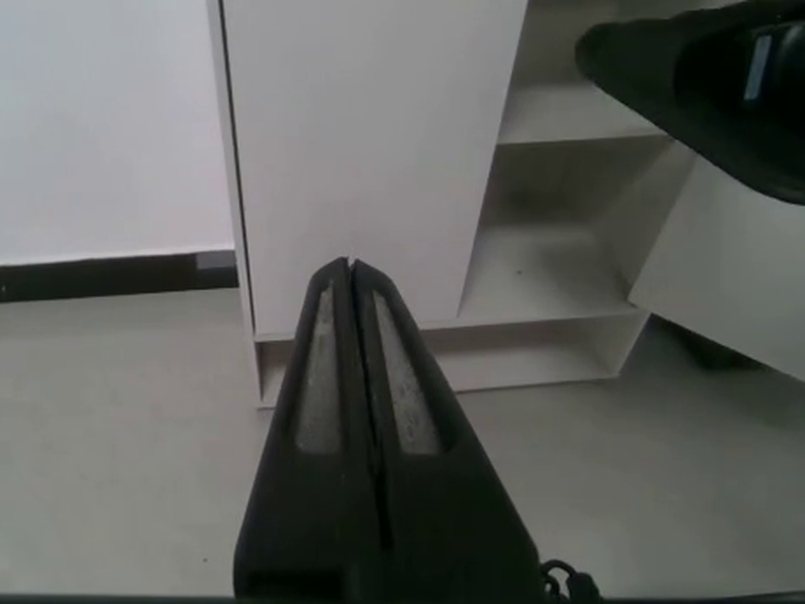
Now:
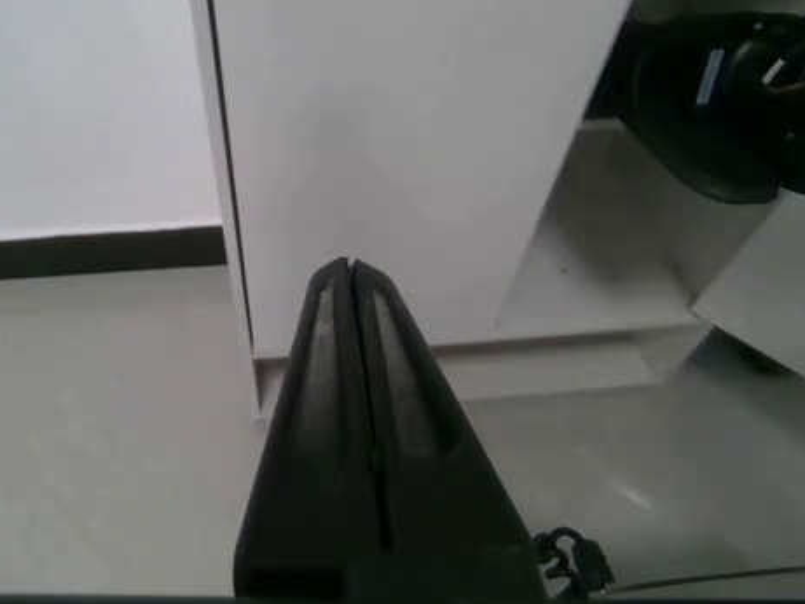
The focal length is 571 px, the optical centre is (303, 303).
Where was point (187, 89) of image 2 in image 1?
[203, 132]
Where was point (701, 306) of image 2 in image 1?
[636, 294]
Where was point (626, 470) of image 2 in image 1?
[585, 448]
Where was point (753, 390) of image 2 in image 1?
[697, 382]
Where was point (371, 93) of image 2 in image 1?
[342, 108]
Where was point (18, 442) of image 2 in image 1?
[49, 430]
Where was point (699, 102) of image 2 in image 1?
moved
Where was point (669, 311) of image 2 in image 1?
[609, 303]
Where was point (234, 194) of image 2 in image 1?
[242, 188]
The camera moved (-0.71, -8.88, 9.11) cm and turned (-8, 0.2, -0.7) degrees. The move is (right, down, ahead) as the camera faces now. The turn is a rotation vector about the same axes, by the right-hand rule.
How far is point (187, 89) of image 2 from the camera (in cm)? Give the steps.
Same point in image 1: (203, 132)
Lens distortion: small
Without the rotation = (203, 132) rotated by (8, -0.2, 0.7) degrees = (198, 39)
Disparity in y = 39 - 89 = -50 px
Pixels from centre = 39 - 303 = -264 px
Depth = (focal length · move down - pixels from centre · move ahead) / disparity = (571 · (-8.88) - (-264) · 9.11) / (-50) = (-5070.48 - (-2405.04)) / (-50) = -2665.44 / (-50) = 53.3 cm
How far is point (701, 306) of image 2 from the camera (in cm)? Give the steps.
Same point in image 1: (636, 294)
Lens distortion: small
Without the rotation = (636, 294) rotated by (8, -0.2, 0.7) degrees = (638, 218)
Disparity in y = 218 - 306 = -88 px
Pixels from centre = 218 - 303 = -85 px
Depth = (focal length · move down - pixels from centre · move ahead) / disparity = (571 · (-8.88) - (-85) · 9.11) / (-88) = (-5070.48 - (-774.35)) / (-88) = -4296.13 / (-88) = 48.8 cm
